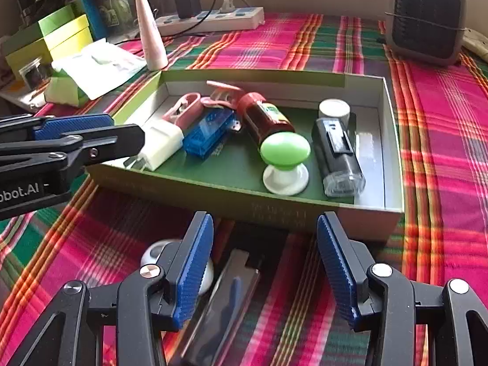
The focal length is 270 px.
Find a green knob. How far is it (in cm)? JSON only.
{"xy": [285, 151], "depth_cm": 17.6}
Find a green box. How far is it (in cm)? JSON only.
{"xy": [373, 213], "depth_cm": 13.5}
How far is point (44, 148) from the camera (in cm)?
8.8
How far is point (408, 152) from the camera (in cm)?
20.7
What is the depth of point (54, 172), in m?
0.079
